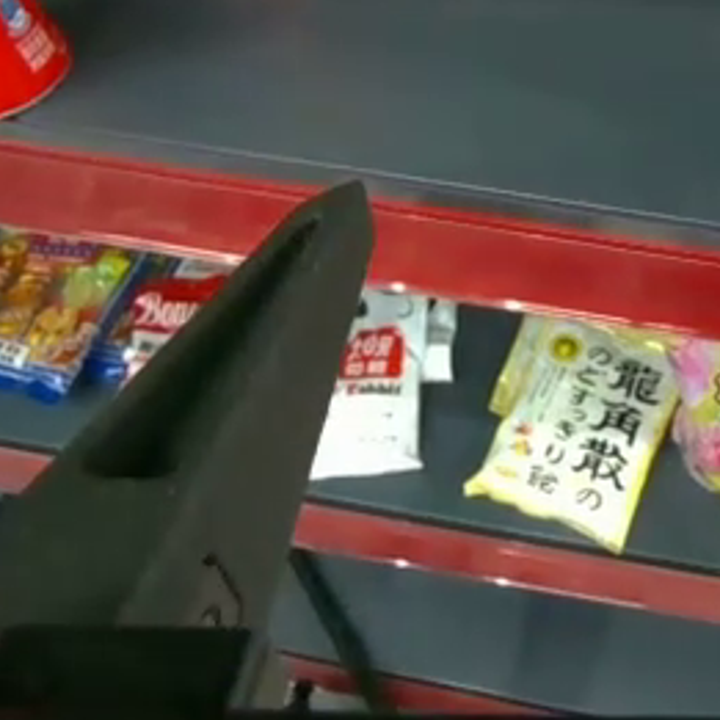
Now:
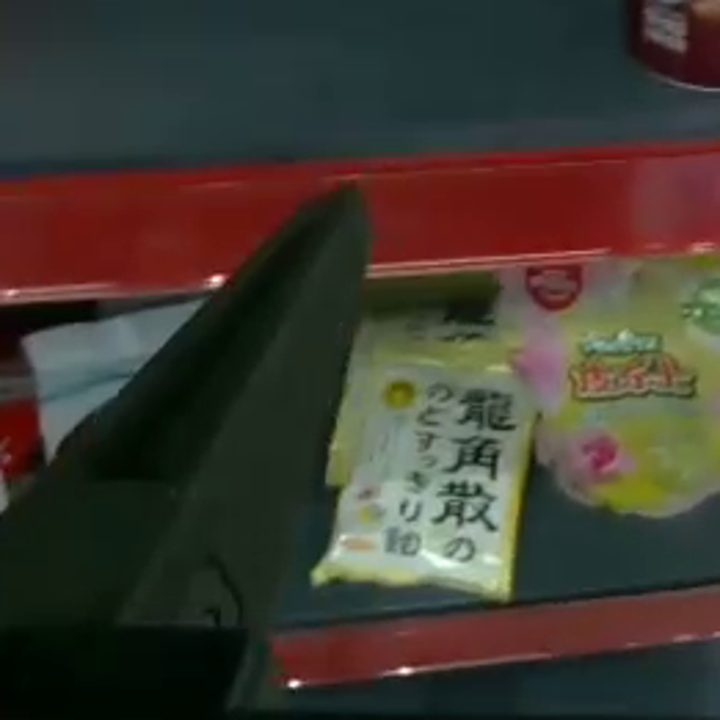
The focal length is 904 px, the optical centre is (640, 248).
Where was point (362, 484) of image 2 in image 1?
[519, 419]
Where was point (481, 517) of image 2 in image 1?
[612, 475]
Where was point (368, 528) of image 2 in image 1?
[516, 460]
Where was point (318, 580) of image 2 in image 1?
[467, 492]
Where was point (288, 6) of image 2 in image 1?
[553, 67]
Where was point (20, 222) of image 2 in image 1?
hidden
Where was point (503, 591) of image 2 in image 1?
[617, 544]
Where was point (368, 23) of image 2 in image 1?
[615, 98]
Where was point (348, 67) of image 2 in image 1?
[593, 140]
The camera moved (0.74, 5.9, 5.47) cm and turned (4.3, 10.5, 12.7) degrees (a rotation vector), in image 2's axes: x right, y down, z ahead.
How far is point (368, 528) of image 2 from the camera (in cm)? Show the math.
Same point in image 1: (516, 460)
Lens distortion: small
Without the rotation = (516, 460) rotated by (-4.3, -10.5, -12.7) degrees = (399, 585)
Disparity in y = 585 − 528 = 57 px
Pixels from centre = 585 − 248 = 337 px
Depth = (focal length × move down − pixels from centre × move ahead) ÷ disparity = (904 × 5.9 − 337 × 5.47) ÷ 57 = (5333.6 − 1843.39) ÷ 57 = 3490.21 ÷ 57 = 61.2 cm
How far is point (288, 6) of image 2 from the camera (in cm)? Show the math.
Same point in image 1: (553, 67)
Lens distortion: small
Without the rotation = (553, 67) rotated by (-4.3, -10.5, -12.7) degrees = (352, 173)
Disparity in y = 173 − 6 = 167 px
Pixels from centre = 173 − 248 = -75 px
Depth = (focal length × move down − pixels from centre × move ahead) ÷ disparity = (904 × 5.9 − (-75) × 5.47) ÷ 167 = (5333.6 − (-410.25)) ÷ 167 = 5743.85 ÷ 167 = 34.4 cm
